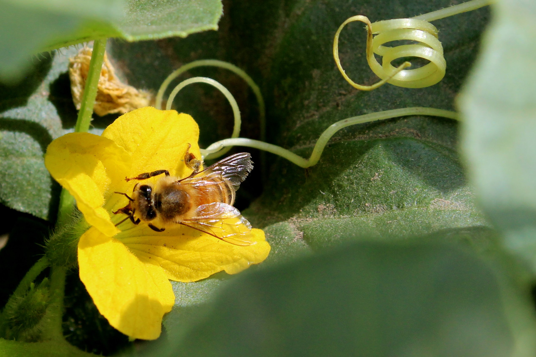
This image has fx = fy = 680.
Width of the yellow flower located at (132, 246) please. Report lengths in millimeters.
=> 23 millimeters
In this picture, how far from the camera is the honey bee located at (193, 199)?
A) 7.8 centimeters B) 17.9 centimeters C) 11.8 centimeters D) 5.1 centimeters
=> A)
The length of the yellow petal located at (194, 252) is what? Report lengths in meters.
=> 0.016 meters
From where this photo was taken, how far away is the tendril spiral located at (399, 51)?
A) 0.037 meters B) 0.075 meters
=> B)
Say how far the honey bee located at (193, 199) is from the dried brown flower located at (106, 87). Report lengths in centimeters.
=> 1.9 centimeters
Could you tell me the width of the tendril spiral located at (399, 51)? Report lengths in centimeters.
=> 0.7 centimeters
